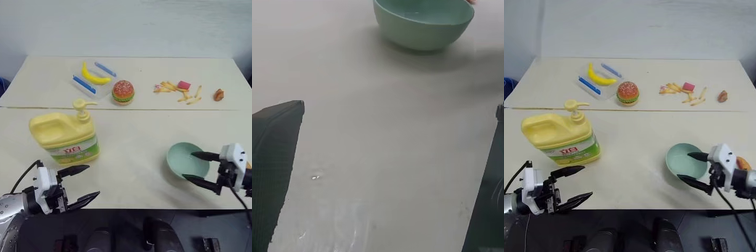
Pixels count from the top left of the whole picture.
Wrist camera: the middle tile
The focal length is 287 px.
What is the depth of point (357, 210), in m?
0.193
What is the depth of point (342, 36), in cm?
36.2
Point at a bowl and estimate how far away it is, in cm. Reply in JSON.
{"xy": [423, 14], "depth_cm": 41.3}
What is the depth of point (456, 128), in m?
0.264
